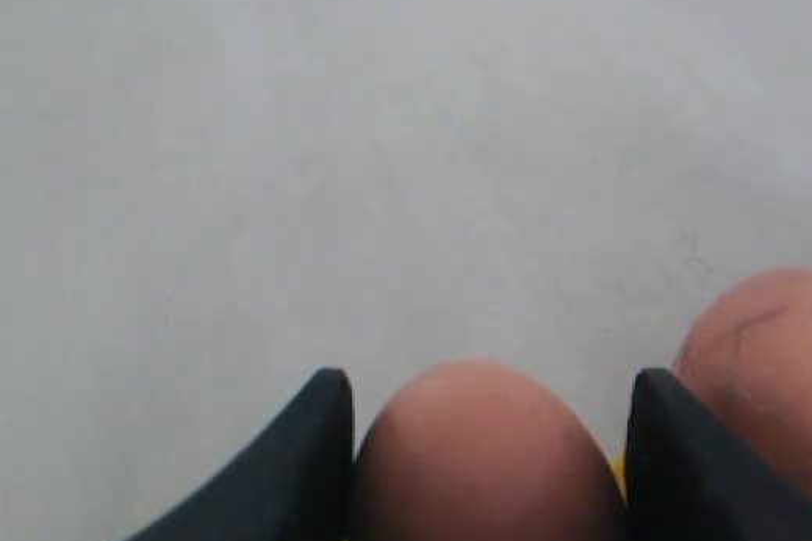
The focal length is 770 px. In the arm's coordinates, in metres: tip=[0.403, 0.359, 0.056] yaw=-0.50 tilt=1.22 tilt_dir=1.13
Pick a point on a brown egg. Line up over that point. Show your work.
Brown egg: pixel (488, 504)
Where the gripper would land: (494, 423)
Gap right in the picture ~ 0.001 m
Gap up in the picture ~ -0.019 m
Picture right, in the arm's axes = (cos(yaw), sin(yaw)) = (cos(-0.50), sin(-0.50)) = (0.878, -0.479)
Picture up, in the arm's axes = (-sin(yaw), cos(yaw)) = (0.479, 0.878)
Move = gap right * picture right + gap up * picture up = 0.001 * (0.878, -0.479) + (-0.019) * (0.479, 0.878) = (-0.008, -0.017) m
Target = tip + move = (0.403, 0.359) + (-0.008, -0.017) = (0.395, 0.342) m
Distance to move = sqrt((-0.008)**2 + (-0.017)**2) = 0.019 m
Lined up to begin with (within 0.02 m)? 0.019 < 0.02, so yes
